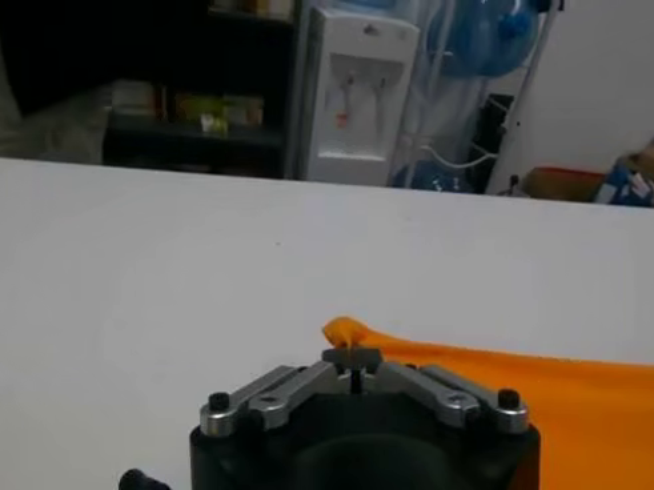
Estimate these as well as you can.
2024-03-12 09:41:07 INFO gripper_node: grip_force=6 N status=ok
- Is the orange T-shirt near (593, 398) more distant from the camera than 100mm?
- Yes
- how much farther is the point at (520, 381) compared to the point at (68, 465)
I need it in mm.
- About 76mm
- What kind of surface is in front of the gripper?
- It is a plain white tabletop.
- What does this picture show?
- A robot gripper pinches a piece of orange cloth on a white table, with a water dispenser and dark shelves in the background.
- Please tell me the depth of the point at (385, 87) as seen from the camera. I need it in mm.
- About 1381mm
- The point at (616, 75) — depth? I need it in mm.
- About 1842mm
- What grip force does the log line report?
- 6 N
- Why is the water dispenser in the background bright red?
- The water dispenser is actually white, not red.
